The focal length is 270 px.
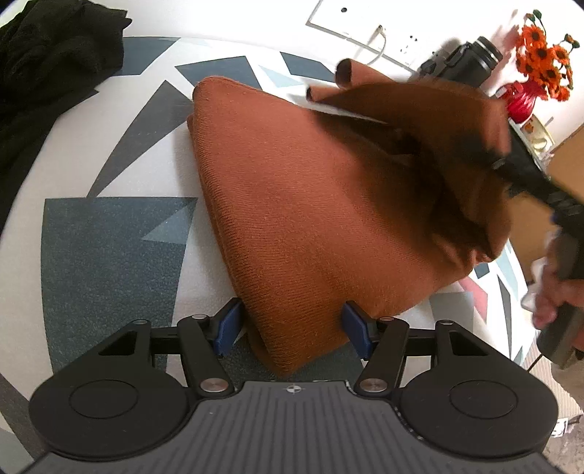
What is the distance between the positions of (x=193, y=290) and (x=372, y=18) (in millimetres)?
499

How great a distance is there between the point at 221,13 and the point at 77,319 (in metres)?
0.409

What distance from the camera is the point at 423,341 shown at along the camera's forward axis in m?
0.086

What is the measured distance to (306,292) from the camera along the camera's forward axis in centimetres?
14.4

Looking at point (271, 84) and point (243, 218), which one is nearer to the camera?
point (243, 218)

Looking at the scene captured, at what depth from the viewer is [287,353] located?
5.16 inches

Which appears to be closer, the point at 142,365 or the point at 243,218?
the point at 142,365

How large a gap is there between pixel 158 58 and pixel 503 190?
0.381m

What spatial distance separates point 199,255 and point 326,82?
34.4 cm

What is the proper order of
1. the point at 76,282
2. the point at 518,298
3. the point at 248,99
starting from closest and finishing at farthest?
the point at 76,282 < the point at 248,99 < the point at 518,298

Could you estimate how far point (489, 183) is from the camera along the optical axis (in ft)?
0.527

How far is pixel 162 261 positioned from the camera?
0.533ft

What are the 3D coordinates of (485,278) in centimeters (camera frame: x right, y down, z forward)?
(29.6, 5.8, 33.5)

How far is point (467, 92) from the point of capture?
14.5 cm

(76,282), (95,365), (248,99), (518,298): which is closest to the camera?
(95,365)

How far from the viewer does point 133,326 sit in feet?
0.274

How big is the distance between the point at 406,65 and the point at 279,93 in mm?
365

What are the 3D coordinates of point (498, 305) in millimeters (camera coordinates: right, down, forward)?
(328, 102, 329)

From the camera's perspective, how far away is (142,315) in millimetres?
142

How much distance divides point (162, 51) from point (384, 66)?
16.84 inches

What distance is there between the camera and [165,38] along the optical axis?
27.2 cm

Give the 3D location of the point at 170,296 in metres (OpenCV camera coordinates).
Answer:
(-0.075, 0.035, 0.155)

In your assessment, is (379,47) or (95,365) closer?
(95,365)
